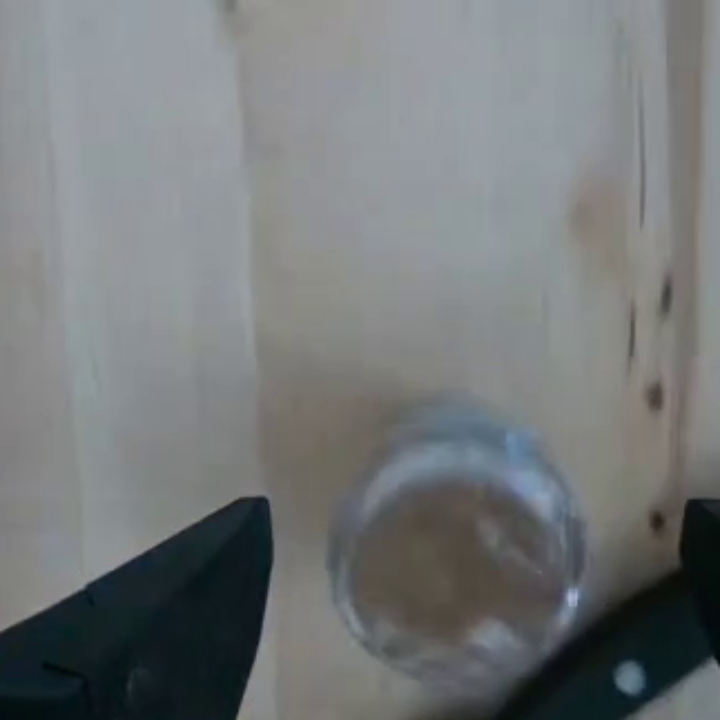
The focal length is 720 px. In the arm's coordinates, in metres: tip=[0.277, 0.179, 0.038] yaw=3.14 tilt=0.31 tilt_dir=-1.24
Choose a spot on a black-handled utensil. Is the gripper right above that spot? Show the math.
Black-handled utensil: at (580, 703)
Spot straight below the gripper: (482, 525)
Gap right in the image ≈ 0.021 m
Gap up in the image ≈ -0.046 m
Image right, in the arm's axes = (cos(yaw), sin(yaw)) = (cos(3.14), sin(3.14)) = (-1.000, 0.002)
Image up, in the arm's axes = (-sin(yaw), cos(yaw)) = (-0.002, -1.000)
Move = gap right × image right + gap up × image up = 0.021 × (-1.000, 0.002) + (-0.046) × (-0.002, -1.000) = (-0.021, 0.046) m
Target = tip + move = (0.277, 0.179) + (-0.021, 0.046) = (0.256, 0.225) m
Length of the move = √((-0.021)² + 0.046²) = 0.051 m
Lined up (within 0.02 m)? 0.051 ≥ 0.02, so no
